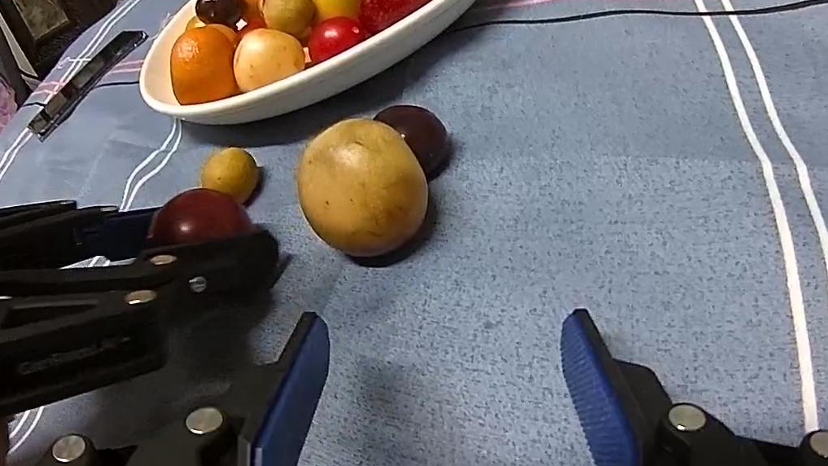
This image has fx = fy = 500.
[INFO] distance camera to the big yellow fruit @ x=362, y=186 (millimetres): 149
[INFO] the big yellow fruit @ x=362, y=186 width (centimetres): 4
